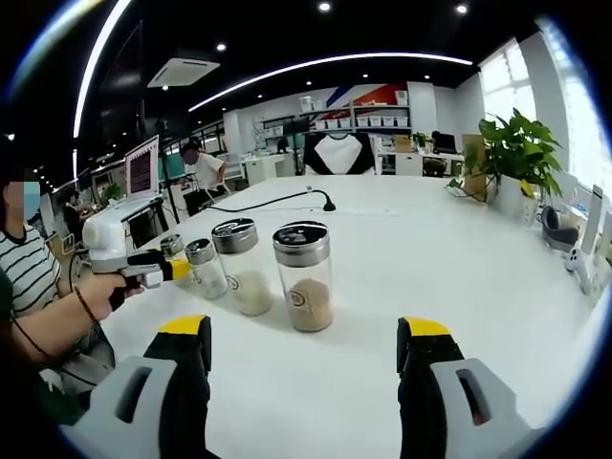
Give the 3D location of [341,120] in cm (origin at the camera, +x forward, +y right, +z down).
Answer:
(446.8, 94.6, -273.8)

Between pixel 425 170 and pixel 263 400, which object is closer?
pixel 263 400

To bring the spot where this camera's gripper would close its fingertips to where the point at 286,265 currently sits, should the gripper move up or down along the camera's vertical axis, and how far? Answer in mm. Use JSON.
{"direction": "up", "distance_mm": 23}

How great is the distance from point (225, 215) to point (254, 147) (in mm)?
5700

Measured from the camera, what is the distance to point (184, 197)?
80.73 inches

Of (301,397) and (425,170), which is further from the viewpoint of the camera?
(425,170)

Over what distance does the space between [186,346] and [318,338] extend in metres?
0.171

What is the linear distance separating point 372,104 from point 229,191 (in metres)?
3.992

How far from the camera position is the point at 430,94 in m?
3.282

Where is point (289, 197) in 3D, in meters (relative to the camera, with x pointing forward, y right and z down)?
(0.763, -0.056, -0.122)

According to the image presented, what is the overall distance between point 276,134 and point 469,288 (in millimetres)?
5843

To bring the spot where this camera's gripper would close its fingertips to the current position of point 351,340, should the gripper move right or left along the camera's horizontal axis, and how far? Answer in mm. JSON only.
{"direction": "right", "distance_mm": 42}

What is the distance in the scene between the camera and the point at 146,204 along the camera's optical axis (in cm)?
56.7

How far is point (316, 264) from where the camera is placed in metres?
0.178

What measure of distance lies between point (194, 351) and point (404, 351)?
0.326ft

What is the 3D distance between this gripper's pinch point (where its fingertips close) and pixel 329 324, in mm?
113

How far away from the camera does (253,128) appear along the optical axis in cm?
545.3

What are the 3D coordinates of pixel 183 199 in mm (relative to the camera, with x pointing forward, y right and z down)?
(2022, -1398, -347)

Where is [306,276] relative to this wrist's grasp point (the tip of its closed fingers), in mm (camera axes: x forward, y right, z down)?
(53, -9, -12)

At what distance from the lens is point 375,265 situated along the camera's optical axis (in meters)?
0.319

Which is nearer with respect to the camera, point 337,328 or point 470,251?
point 337,328

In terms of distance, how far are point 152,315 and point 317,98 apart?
5.746 meters

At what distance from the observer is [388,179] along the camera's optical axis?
0.906 metres

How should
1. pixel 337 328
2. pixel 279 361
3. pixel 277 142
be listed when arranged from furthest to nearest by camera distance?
pixel 277 142
pixel 337 328
pixel 279 361

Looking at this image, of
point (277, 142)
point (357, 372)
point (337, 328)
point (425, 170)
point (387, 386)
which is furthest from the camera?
point (277, 142)

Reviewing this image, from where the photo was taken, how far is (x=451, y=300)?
0.693 feet

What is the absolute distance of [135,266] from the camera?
0.221 meters
